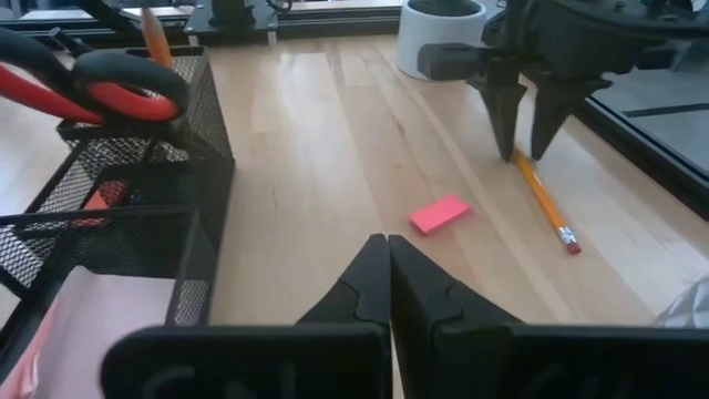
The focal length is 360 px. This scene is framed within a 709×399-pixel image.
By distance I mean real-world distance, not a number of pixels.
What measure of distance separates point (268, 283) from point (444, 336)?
0.587ft

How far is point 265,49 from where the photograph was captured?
0.495 metres

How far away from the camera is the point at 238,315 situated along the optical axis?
20.7 centimetres

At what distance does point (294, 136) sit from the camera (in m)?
0.343

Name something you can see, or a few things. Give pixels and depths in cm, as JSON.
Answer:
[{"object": "pink eraser", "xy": [440, 214], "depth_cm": 26.3}]

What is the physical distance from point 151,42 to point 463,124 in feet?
0.962

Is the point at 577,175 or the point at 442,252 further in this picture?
the point at 577,175

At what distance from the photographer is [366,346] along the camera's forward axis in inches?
1.38

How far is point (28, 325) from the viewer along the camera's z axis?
196mm

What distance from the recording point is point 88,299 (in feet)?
0.637

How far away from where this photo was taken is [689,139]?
1873 mm

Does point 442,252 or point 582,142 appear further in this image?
point 582,142

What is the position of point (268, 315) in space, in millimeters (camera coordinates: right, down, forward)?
(-48, 66, 208)

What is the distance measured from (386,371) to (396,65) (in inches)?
18.54

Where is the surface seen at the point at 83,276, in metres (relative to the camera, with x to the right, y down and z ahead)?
(-0.150, 0.043, 0.200)

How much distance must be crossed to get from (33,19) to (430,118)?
0.578 metres

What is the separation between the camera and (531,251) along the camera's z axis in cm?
24.6

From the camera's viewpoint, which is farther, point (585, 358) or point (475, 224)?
point (475, 224)
